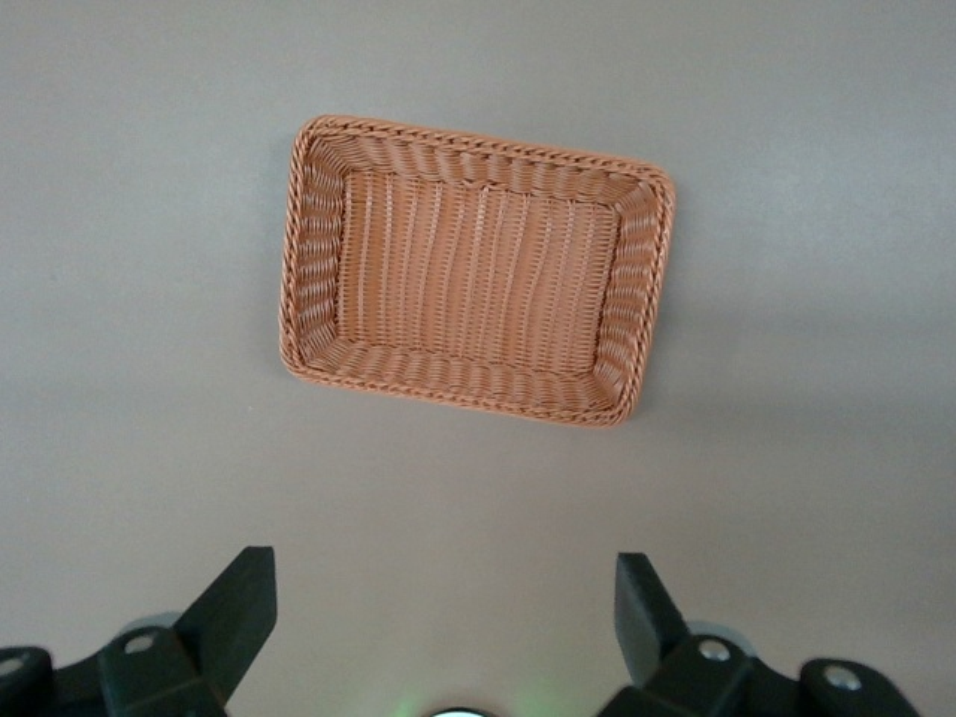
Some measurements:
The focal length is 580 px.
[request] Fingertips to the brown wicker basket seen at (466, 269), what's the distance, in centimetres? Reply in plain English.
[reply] About 45 centimetres from the brown wicker basket.
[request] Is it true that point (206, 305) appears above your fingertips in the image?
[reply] Yes.
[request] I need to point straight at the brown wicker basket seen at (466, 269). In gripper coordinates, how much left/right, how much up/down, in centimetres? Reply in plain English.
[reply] Move the gripper 1 centimetre to the left and 12 centimetres up.
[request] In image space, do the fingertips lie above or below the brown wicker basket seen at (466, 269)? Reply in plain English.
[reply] The fingertips appear below the brown wicker basket seen at (466, 269) in the image.
